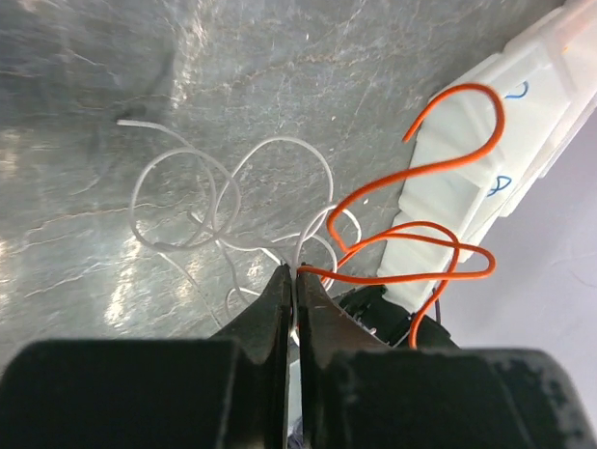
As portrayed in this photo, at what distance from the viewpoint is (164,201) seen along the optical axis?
177mm

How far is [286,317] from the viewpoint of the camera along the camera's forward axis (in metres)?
0.094

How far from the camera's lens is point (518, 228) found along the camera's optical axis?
2.404 ft

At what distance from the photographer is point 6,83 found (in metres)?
0.107

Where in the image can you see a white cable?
[183,200]

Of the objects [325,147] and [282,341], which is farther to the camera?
[325,147]

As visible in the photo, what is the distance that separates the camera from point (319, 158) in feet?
0.817

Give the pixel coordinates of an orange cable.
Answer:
(411, 173)

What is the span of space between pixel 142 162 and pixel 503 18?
327mm

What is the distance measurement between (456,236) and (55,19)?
34.7cm

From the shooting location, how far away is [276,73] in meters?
0.177

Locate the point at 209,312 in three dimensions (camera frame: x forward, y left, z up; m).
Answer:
(0.272, 0.064, -0.063)

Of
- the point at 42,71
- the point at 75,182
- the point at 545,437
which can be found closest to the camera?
the point at 545,437

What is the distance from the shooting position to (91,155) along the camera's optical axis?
138mm

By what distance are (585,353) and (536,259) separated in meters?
0.190

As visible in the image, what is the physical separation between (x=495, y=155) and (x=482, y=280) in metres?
0.578

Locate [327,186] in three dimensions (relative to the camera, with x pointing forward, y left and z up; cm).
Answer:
(28.1, -2.1, 2.8)

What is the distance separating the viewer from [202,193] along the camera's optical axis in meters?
0.191

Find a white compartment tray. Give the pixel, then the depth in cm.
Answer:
[468, 186], 32.0 cm

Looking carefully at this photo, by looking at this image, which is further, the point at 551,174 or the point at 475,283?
the point at 475,283
